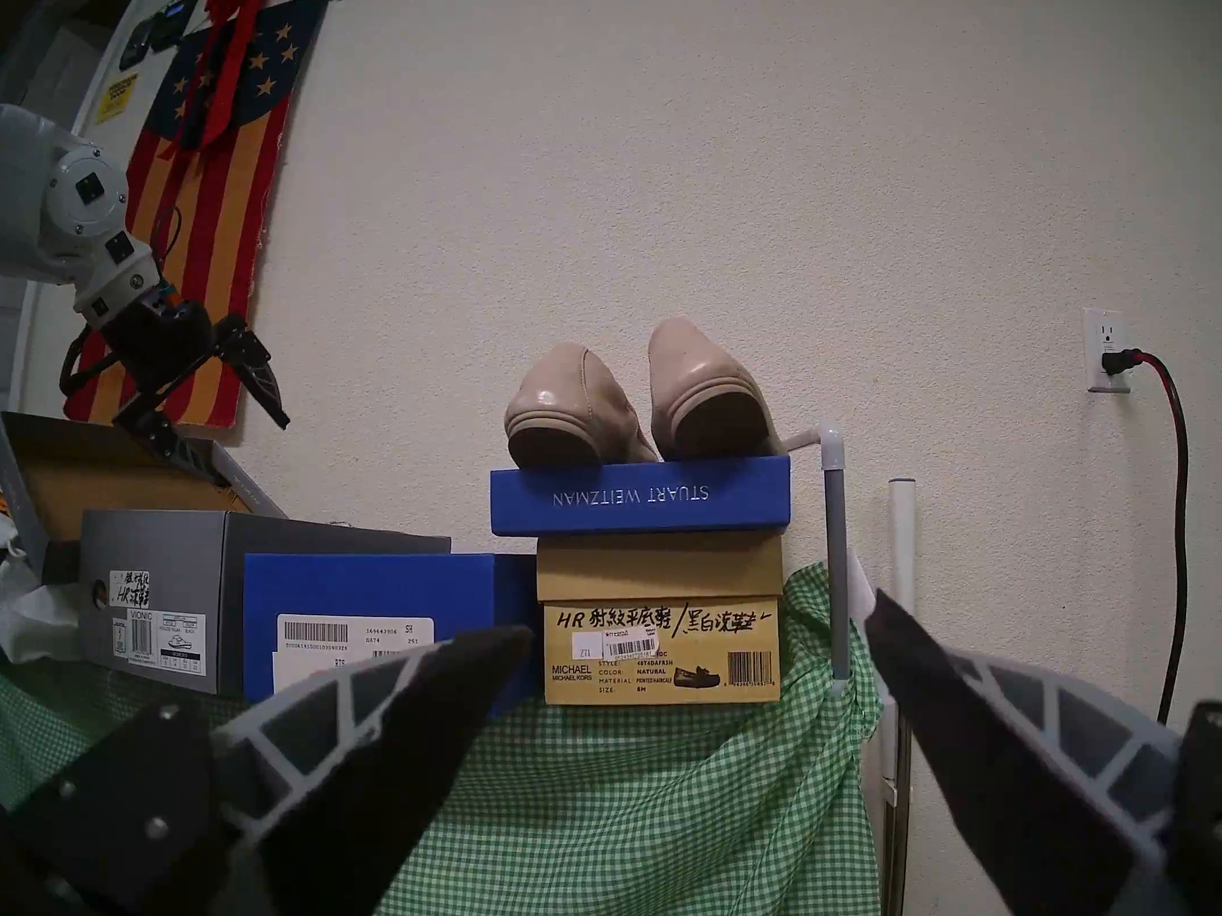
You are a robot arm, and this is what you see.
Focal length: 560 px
need width of the blue lid
=> about 3.6 cm
How long is the blue lid in reality?
=> about 16.7 cm
Measure the straight-line distance from the blue lid at (639, 496) to the tan box at (659, 658).
=> about 10.0 cm
